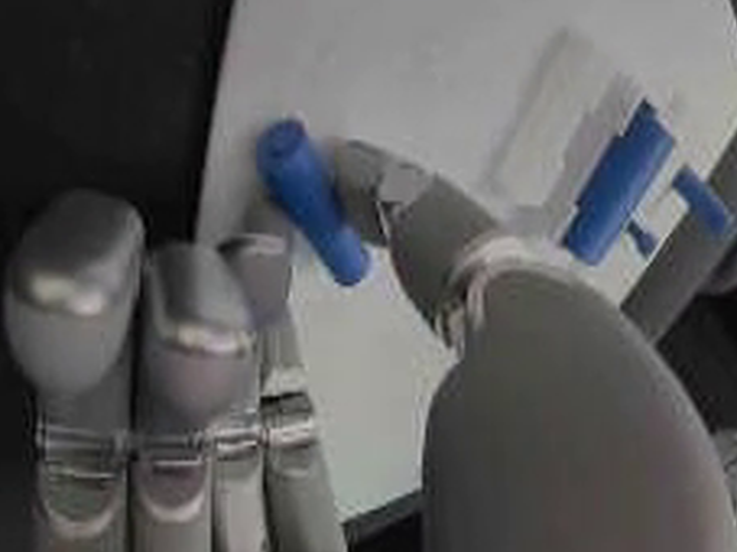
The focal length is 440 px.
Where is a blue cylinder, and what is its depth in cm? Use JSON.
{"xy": [293, 170], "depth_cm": 11.4}
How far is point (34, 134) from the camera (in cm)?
9.0
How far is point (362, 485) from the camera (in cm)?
31.4
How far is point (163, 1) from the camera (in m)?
0.09
